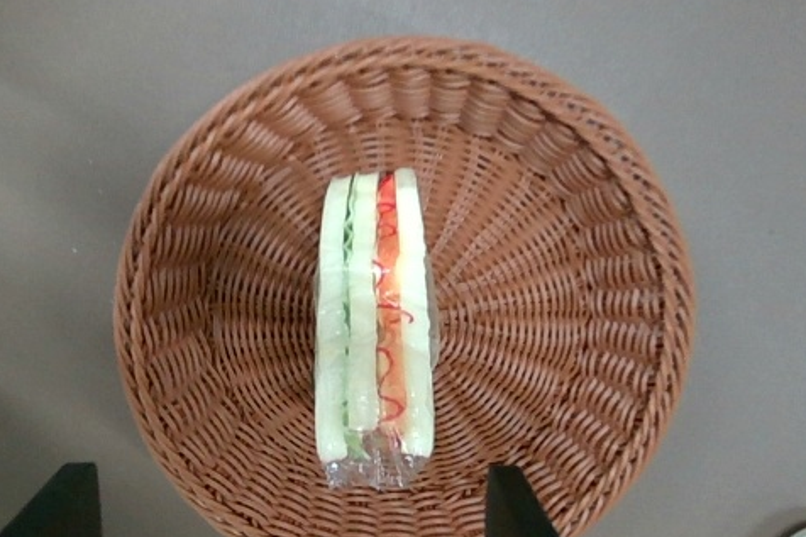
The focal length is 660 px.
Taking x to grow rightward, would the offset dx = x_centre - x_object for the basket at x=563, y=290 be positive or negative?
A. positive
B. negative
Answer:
B
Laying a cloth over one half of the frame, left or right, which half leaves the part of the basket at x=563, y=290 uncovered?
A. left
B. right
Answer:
A
